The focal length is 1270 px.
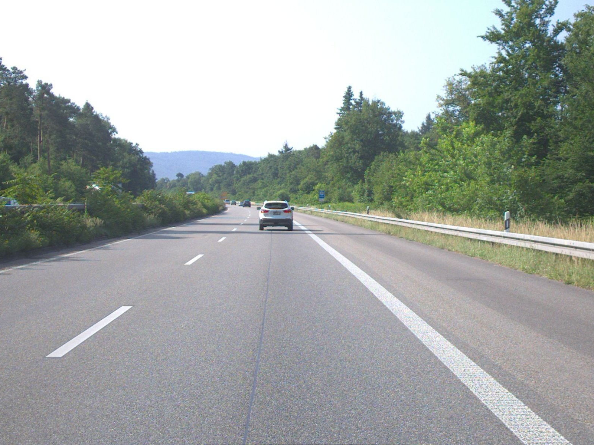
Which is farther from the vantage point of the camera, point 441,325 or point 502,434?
point 441,325

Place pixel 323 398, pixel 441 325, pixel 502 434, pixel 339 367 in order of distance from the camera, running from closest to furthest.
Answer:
pixel 502 434 < pixel 323 398 < pixel 339 367 < pixel 441 325

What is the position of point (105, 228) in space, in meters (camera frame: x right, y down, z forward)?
(-7.19, 0.23, 47.81)

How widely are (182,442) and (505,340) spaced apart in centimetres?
679

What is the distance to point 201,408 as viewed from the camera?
30.9 feet

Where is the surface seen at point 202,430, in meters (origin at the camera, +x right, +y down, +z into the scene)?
(-0.64, 1.40, 8.60)

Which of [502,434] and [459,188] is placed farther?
[459,188]

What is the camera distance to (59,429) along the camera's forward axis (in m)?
8.66

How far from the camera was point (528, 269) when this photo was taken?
2891cm

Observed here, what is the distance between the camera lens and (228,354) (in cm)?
1284

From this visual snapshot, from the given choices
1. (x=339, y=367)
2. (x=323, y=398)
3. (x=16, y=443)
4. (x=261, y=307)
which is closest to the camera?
(x=16, y=443)

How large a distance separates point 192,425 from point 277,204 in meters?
57.9

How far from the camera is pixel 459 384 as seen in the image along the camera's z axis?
10867 millimetres

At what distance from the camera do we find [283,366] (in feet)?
38.9

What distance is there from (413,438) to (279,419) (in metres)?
1.18

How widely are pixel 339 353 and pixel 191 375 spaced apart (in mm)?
2176

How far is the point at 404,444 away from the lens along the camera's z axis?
8.21 metres

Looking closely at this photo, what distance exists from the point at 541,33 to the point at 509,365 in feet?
221

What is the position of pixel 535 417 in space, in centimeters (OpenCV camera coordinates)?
(174, 141, 926)

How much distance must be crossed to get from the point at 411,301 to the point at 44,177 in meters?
23.0

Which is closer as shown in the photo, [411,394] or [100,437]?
[100,437]

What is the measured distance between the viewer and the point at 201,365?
39.2 feet

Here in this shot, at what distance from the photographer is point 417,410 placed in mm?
9523
